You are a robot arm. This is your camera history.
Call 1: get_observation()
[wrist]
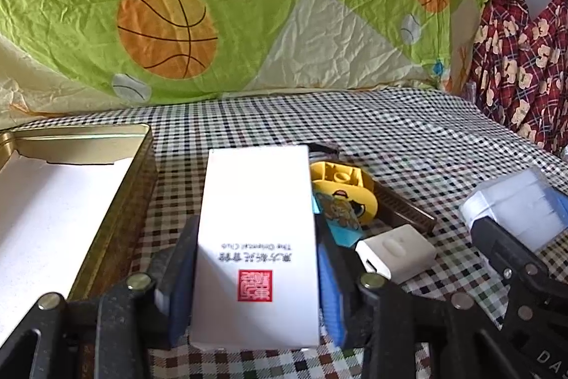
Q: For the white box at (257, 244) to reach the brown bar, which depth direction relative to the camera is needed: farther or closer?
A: farther
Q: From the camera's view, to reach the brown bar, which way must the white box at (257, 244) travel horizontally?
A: right
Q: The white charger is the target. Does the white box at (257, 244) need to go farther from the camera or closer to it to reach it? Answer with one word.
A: farther
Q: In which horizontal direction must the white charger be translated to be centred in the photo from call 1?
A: left
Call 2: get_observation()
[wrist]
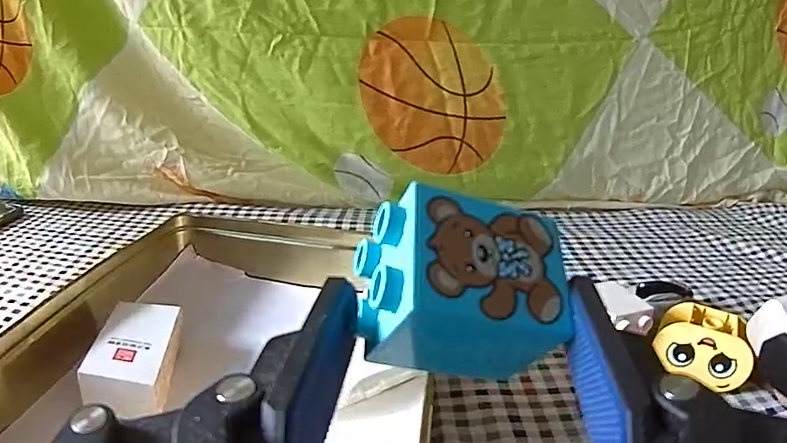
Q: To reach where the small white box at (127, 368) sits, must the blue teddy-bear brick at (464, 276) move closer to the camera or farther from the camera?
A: farther
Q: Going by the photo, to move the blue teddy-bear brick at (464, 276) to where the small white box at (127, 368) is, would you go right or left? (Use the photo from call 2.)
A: left
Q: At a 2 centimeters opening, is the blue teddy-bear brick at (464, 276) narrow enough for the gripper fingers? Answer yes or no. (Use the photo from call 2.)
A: no
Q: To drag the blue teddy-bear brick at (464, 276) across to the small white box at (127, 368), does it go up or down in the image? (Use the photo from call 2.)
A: down
